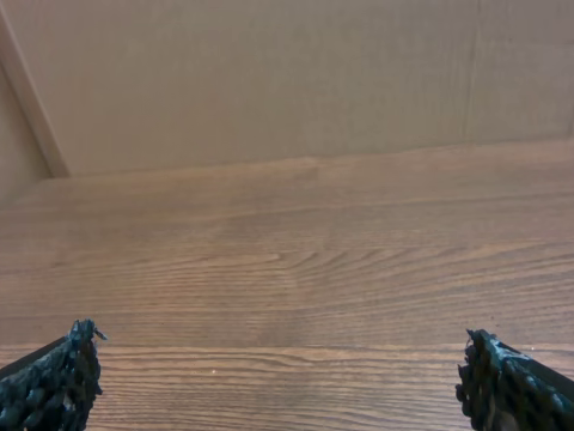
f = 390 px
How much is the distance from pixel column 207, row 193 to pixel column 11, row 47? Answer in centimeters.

38.7

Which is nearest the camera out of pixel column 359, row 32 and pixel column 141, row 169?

pixel column 359, row 32

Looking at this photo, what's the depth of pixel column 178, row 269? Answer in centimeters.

41.4

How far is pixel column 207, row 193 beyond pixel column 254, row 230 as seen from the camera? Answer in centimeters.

10.3

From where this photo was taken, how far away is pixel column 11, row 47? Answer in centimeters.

59.4

